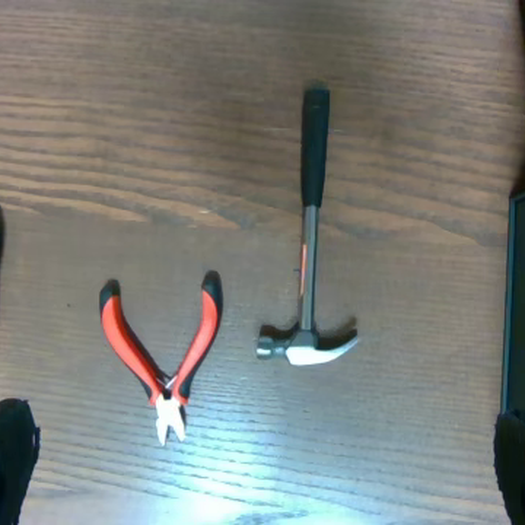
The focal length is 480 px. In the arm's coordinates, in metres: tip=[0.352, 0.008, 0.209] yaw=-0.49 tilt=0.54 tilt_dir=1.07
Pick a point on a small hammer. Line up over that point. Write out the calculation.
Small hammer: pixel (295, 344)
Where the gripper would land: (262, 342)
Error right in the image ≈ 0.021 m
Error up in the image ≈ 0.000 m
Image right, in the arm's axes = (cos(yaw), sin(yaw)) = (cos(-0.49), sin(-0.49)) = (0.882, -0.471)
Image up, in the arm's axes = (-sin(yaw), cos(yaw)) = (0.471, 0.882)
Move = error right * image right + error up * image up = 0.021 * (0.882, -0.471) + 0.000 * (0.471, 0.882) = (0.019, -0.010) m
Goal = tip + move = (0.352, 0.008) + (0.019, -0.010) = (0.371, -0.002) m
Length of the move = sqrt(0.019^2 + (-0.010)^2) = 0.021 m
Lined up before the move (within 0.02 m)? 0.021 >= 0.02, so no
